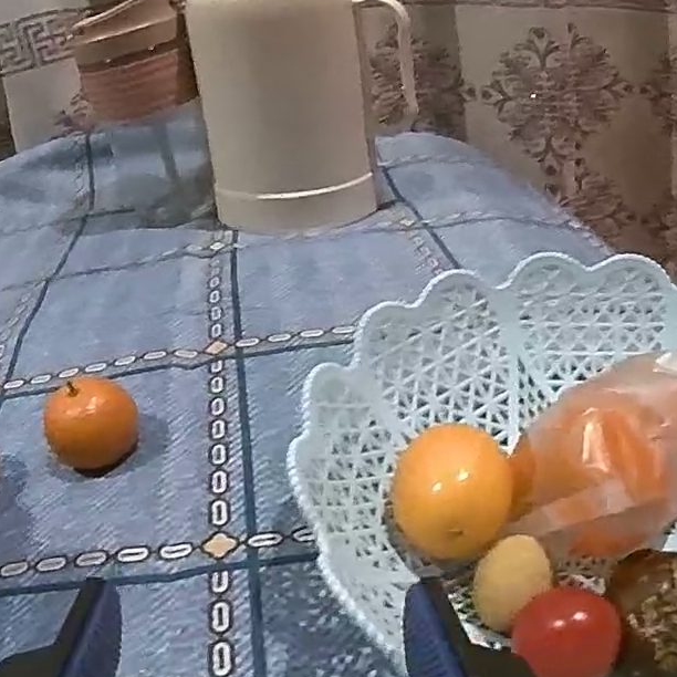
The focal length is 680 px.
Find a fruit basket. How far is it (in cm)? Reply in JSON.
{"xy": [481, 355], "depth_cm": 25.4}
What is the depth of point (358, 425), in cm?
22.2
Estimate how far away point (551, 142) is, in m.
0.583
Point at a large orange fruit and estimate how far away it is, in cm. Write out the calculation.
Pixel: (450, 480)
Endpoints: (436, 560), (467, 425)
Apparent size = √((467 - 436)² + (560 - 425)²) = 139 px
True size ≈ 4.0 cm
Depth = focal length · true size / apparent size = 680 · 4.0 / 139 = 19.6 cm
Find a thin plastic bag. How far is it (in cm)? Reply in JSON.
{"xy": [610, 465], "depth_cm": 16.3}
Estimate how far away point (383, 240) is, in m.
0.411
